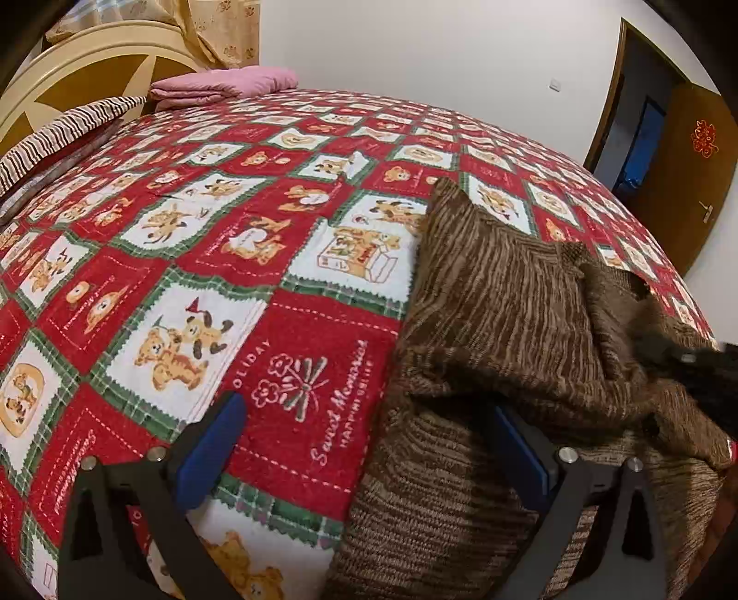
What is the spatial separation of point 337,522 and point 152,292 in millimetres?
154

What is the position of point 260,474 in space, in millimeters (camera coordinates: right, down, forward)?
(-36, 56, 85)

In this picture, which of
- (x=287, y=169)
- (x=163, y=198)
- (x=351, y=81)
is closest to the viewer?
(x=163, y=198)

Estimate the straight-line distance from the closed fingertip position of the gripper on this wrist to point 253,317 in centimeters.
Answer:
6.3

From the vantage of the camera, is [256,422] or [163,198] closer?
[256,422]

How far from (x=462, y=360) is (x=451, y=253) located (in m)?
0.078

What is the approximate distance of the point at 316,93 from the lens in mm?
793

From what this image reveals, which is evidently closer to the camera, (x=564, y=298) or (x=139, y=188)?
(x=564, y=298)

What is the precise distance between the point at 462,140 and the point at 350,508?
0.576 metres

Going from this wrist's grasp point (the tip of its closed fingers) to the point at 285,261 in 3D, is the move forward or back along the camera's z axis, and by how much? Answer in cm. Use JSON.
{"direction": "forward", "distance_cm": 3.3}

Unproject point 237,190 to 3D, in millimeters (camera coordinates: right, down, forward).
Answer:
(-115, -118, 230)

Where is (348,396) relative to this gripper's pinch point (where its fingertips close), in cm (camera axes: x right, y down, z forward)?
(-0.5, -0.3, -2.0)

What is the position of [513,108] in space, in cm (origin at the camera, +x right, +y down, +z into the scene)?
(99.1, -135.7, 127.2)

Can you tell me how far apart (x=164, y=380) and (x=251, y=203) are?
0.166m

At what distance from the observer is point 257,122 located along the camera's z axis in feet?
1.311

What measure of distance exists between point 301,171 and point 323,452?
10.73 inches

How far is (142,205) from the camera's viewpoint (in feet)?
0.658

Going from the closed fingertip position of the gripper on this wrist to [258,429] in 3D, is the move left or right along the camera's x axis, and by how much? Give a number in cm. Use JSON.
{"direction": "left", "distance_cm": 3.8}

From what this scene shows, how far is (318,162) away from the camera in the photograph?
0.949 feet

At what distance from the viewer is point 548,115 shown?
1.222 m

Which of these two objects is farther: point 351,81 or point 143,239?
point 351,81

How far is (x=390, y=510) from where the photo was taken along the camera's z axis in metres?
0.078

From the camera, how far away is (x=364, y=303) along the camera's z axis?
0.145 m

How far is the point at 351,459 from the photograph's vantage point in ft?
0.309

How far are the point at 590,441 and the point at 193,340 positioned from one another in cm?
19.7

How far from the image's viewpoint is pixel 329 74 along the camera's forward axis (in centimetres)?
126.9

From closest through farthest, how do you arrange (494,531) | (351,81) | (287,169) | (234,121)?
(494,531), (287,169), (234,121), (351,81)
